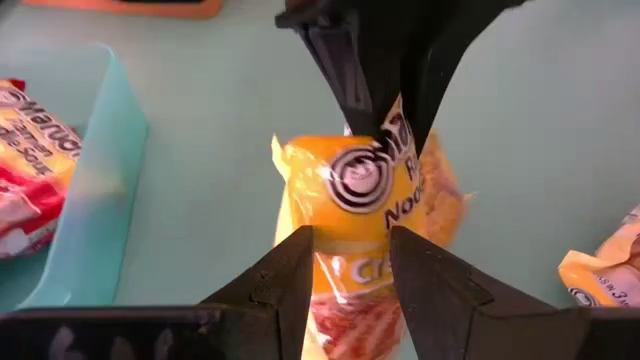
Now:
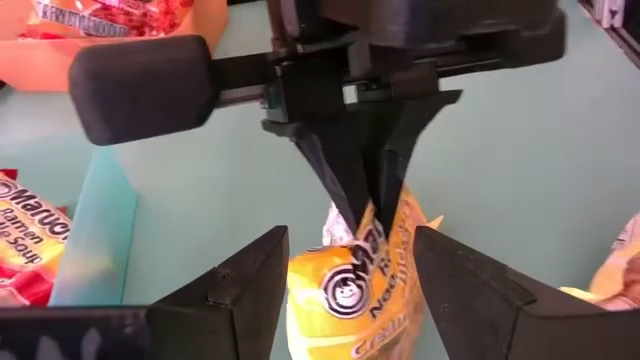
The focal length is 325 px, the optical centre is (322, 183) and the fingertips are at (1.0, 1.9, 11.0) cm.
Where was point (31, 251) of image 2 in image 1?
[41, 163]
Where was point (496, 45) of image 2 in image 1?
out of view
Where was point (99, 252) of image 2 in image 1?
[109, 175]
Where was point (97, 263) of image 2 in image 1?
[107, 184]
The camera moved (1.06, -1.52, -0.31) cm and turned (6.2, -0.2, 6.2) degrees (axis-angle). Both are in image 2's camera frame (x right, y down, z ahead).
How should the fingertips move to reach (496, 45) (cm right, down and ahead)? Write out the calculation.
Match in image 1: out of view, so can't triangulate
Depth by eye ≈ 13.8 cm
Right of the camera = (x - centre x) × depth / focal length = (496 - 322) × 13.8 / 325 = 7.4 cm
Down from the camera = (y - centre y) × depth / focal length = (45 - 183) × 13.8 / 325 = -5.9 cm
Offset = (right, down, depth) - fingertips = (7.4, -5.9, 13.8) - (1.0, 1.9, 11.0) = (6.4, -7.8, 2.8) cm
Would closing now pinch that exact spot? no
